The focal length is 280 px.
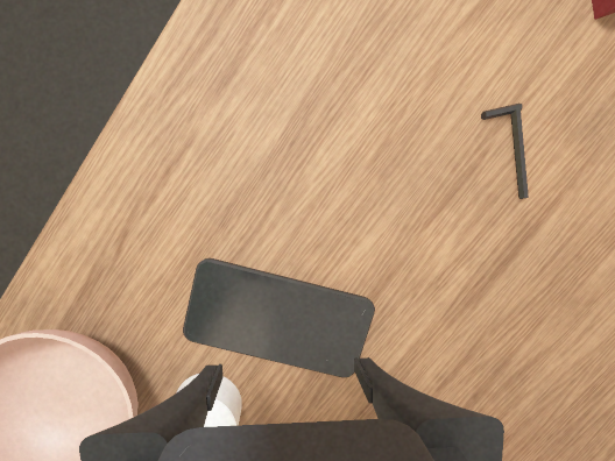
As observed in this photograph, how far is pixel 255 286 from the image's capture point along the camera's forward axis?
0.692 ft

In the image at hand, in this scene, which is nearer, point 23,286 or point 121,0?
point 23,286

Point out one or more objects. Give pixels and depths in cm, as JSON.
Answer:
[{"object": "phone", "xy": [276, 318], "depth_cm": 21.5}, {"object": "hex key", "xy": [517, 142], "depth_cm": 22.5}, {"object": "bowl", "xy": [41, 404], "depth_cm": 20.5}]

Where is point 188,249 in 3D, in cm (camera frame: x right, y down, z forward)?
(-9.4, 1.6, 21.2)

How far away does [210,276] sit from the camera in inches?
8.15

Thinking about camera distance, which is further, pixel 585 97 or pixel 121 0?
pixel 121 0

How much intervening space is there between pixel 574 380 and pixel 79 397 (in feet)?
1.360

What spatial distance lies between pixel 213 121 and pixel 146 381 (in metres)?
0.216

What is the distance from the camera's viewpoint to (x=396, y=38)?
0.214 m

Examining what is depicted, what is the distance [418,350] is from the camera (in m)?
0.237

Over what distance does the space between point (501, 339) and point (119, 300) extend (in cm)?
31.2

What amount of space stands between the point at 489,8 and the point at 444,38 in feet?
0.116

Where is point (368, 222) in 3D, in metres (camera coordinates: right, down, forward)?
(0.045, -0.005, 0.224)

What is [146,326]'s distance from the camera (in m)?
0.213

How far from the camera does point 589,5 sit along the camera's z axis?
22.5 centimetres

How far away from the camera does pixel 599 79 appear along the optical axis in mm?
231

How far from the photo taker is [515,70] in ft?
0.736

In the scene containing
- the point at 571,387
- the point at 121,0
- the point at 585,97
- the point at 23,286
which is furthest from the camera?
the point at 121,0
